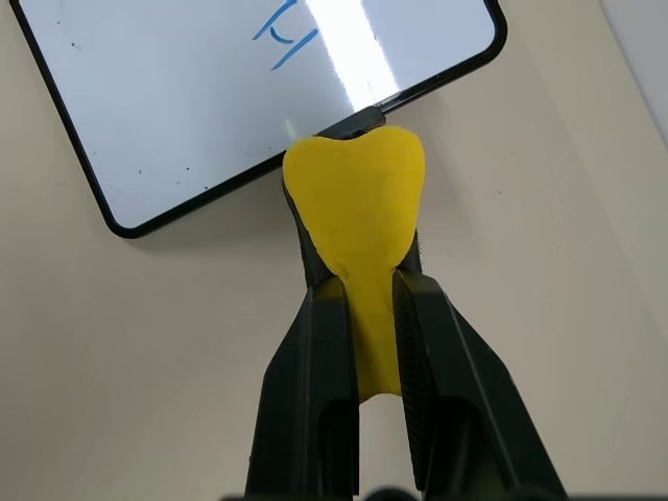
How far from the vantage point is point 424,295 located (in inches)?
3.13

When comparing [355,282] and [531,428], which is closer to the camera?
[531,428]

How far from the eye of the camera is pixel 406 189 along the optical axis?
0.342 ft

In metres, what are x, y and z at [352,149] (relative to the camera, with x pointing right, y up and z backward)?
(0.006, 0.025, -0.105)

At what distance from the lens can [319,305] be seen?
0.076 metres

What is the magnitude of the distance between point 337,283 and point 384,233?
0.78 inches

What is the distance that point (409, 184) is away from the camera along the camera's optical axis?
10.5 cm

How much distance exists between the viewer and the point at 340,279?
94 millimetres

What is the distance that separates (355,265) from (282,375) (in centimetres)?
3.8

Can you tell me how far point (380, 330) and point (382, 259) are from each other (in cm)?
1.7

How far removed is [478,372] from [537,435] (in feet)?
0.038

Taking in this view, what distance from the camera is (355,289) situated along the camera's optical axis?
94 millimetres

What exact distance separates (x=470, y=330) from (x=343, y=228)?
1.53 inches

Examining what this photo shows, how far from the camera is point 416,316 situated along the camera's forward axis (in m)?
0.075

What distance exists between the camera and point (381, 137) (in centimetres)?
10.7

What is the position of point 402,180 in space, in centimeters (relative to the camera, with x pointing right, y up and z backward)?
(1.9, 1.8, -10.4)

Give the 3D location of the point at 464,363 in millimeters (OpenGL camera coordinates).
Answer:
(22, -18, -66)

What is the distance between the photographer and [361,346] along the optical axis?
0.090 m

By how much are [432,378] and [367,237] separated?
42mm
